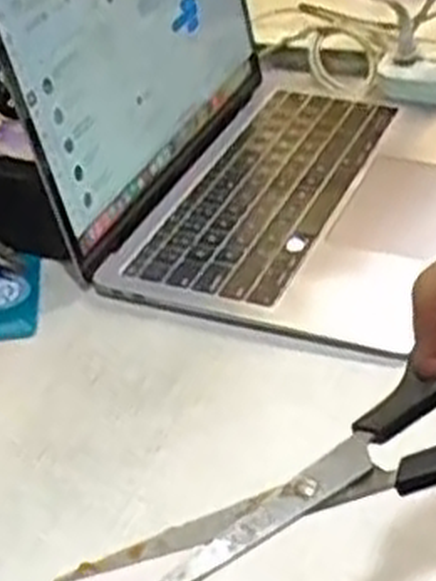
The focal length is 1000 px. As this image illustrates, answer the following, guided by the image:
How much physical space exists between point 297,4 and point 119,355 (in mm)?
466

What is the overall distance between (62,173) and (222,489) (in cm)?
23.3

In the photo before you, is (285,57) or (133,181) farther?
(285,57)

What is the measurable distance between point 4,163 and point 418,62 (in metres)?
0.337

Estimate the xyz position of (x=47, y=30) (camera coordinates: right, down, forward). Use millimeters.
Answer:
(-99, -149, 605)

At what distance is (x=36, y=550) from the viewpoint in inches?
18.59

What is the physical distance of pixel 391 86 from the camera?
0.828 metres

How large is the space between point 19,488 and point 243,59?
441 millimetres

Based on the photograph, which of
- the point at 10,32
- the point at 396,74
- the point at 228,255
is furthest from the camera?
the point at 396,74

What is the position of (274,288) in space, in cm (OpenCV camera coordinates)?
(3.5, 0.0, 62.1)

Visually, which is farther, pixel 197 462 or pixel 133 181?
pixel 133 181

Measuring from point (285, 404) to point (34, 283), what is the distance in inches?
7.86

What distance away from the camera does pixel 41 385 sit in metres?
0.576

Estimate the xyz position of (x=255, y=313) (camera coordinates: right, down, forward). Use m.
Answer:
(0.023, 0.015, 0.607)

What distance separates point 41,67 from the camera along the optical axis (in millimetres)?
601

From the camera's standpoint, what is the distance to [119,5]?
67.6 cm

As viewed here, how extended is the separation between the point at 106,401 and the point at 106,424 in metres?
0.024

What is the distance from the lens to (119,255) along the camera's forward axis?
0.657 m

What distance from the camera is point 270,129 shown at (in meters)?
0.792

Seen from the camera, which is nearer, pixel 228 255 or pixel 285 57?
pixel 228 255

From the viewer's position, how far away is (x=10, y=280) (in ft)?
2.142

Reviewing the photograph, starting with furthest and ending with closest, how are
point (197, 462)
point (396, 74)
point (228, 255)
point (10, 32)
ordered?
point (396, 74) > point (228, 255) > point (10, 32) > point (197, 462)

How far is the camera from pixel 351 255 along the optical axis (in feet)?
2.116
